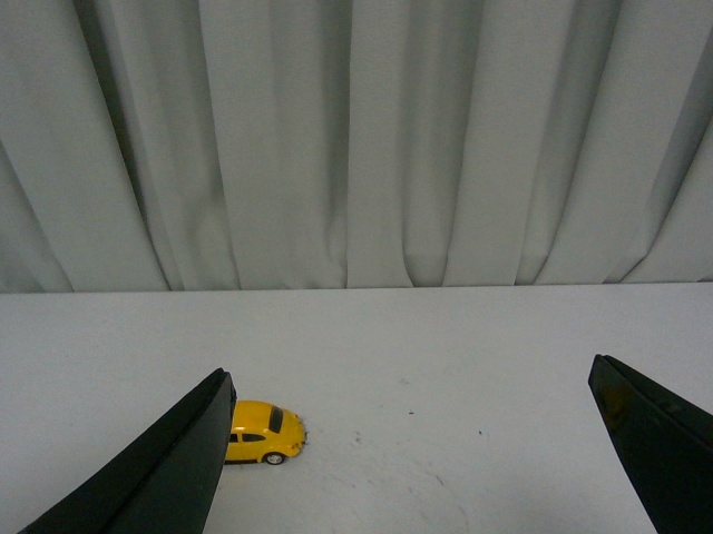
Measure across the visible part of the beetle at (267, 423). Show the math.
Physical size ≈ 5.1 cm
Opposite edges: (265, 462), (269, 402)
Size in pixels = √((269 − 265)² + (462 − 402)²) = 60 px
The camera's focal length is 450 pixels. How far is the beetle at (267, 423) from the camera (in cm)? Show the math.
Distance from the camera = focal length × physical size / size in pixels = 450 × 5.1 / 60 = 38.2 cm
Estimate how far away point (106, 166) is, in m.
0.485
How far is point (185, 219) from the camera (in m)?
0.526
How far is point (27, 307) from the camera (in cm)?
57.9
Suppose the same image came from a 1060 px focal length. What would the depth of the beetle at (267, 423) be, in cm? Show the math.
Distance from the camera = focal length × physical size / size in pixels = 1060 × 5.1 / 60 = 90.1 cm
